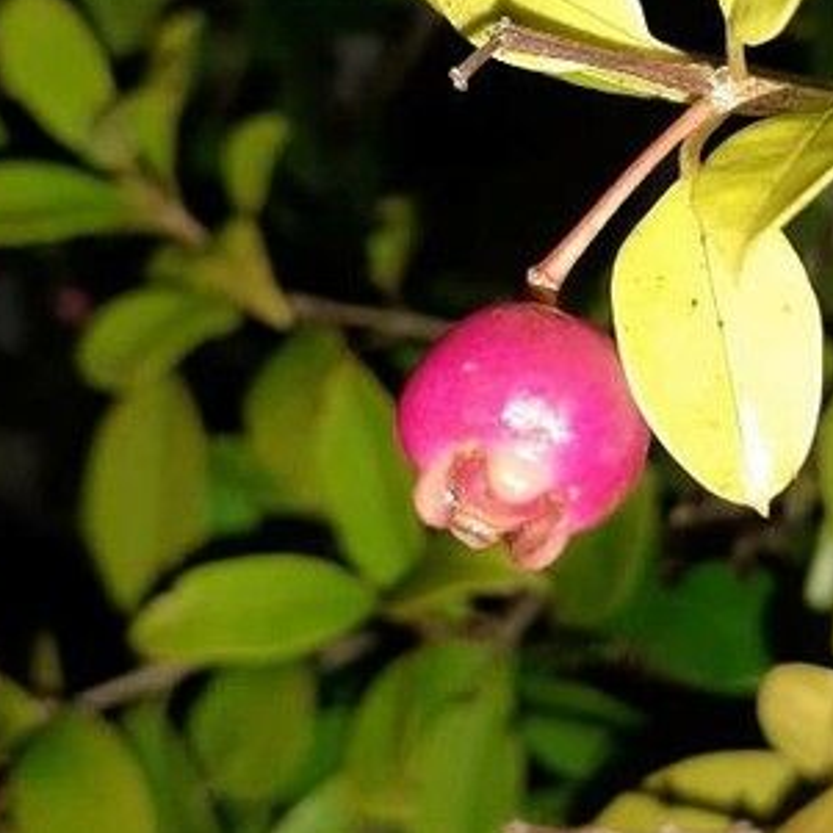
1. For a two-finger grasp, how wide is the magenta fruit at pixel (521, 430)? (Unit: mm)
14
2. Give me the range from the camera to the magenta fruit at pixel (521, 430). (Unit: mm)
168
